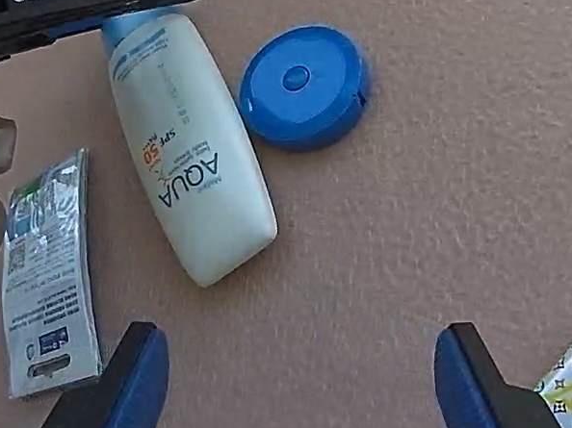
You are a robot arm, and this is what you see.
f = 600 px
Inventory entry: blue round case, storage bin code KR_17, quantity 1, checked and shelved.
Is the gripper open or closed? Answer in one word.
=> Open
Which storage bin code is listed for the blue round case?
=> KR_17
Can you estimate how wide the blue round case located at (x=303, y=88) actually is? Round it. Tell me briefly.
=> 2 inches wide.
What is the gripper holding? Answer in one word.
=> Nothing
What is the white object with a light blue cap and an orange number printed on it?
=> It is a bottle of SPF 50 sunscreen.
